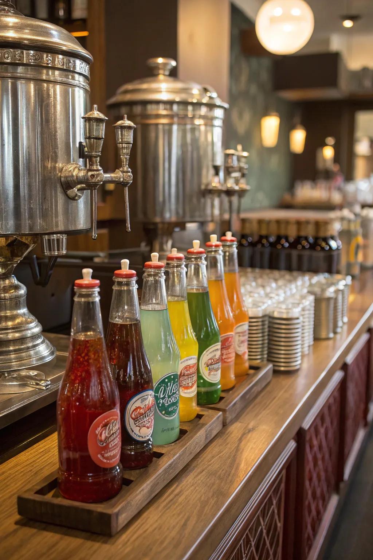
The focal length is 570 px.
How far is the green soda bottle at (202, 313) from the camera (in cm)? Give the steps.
Edges: (195, 241), (212, 404)
Real size ≈ 29.5 cm
Apparent size = sqrt((212 - 195)^2 + (404 - 241)^2) = 164 px
Distance = focal length * real size / apparent size = 570 * 29.5 / 164 = 102.5 cm
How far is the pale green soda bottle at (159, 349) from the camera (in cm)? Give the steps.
Edges: (152, 253), (170, 443)
Real size ≈ 29.3 cm
Apparent size = sqrt((170 - 152)^2 + (443 - 253)^2) = 191 px
Distance = focal length * real size / apparent size = 570 * 29.3 / 191 = 87.4 cm
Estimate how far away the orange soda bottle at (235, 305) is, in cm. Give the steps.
Edges: (228, 231), (244, 374)
Real size ≈ 31.2 cm
Apparent size = sqrt((244 - 228)^2 + (374 - 231)^2) = 144 px
Distance = focal length * real size / apparent size = 570 * 31.2 / 144 = 123.5 cm
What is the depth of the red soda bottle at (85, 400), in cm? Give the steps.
Edges: (83, 269), (91, 502)
Real size ≈ 29.7 cm
Apparent size = sqrt((91 - 83)^2 + (502 - 269)^2) = 233 px
Distance = focal length * real size / apparent size = 570 * 29.7 / 233 = 72.7 cm
